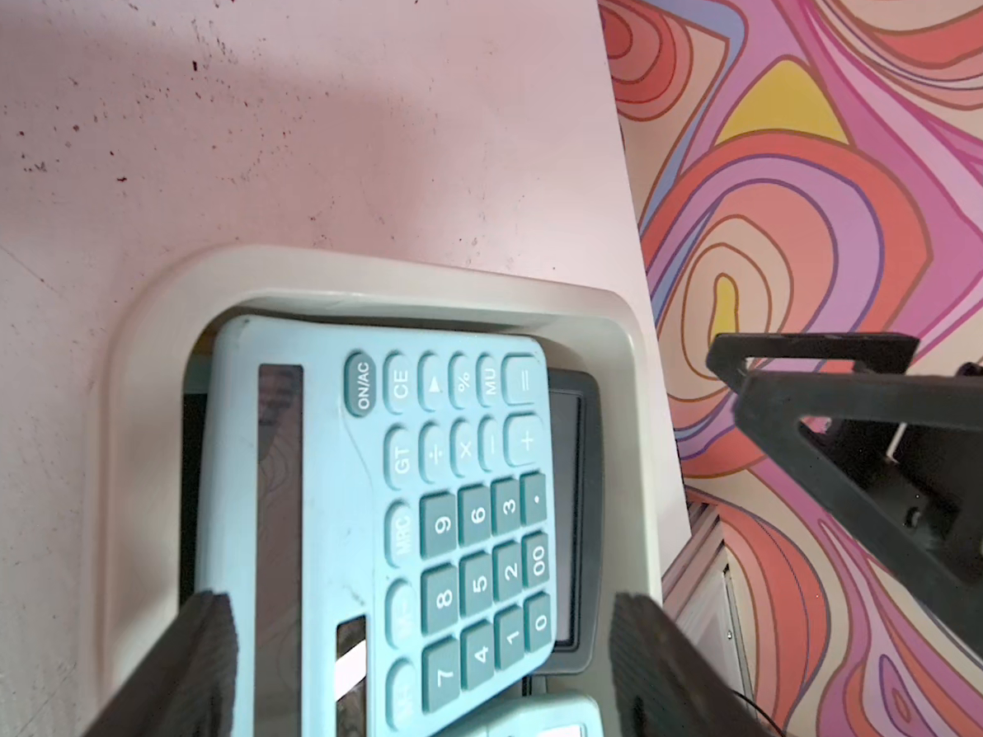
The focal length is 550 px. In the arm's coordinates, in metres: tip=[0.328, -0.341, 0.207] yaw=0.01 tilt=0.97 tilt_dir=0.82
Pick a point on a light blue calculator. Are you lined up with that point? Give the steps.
Light blue calculator: at (377, 495)
Going straight down, the gripper lands at: (280, 564)
Offset right in the image ≈ 0.030 m
Offset up in the image ≈ 0.013 m
Image right, in the arm's axes = (cos(yaw), sin(yaw)) = (cos(0.01), sin(0.01)) = (1.000, 0.010)
Image up, in the arm's axes = (-sin(yaw), cos(yaw)) = (-0.010, 1.000)
Move = offset right × image right + offset up × image up = 0.030 × (1.000, 0.010) + 0.013 × (-0.010, 1.000) = (0.030, 0.013) m
Goal = tip + move = (0.328, -0.341) + (0.030, 0.013) = (0.358, -0.328) m
Length of the move = √(0.030² + 0.013²) = 0.033 m
Lined up (within 0.02 m)? 0.033 ≥ 0.02, so no
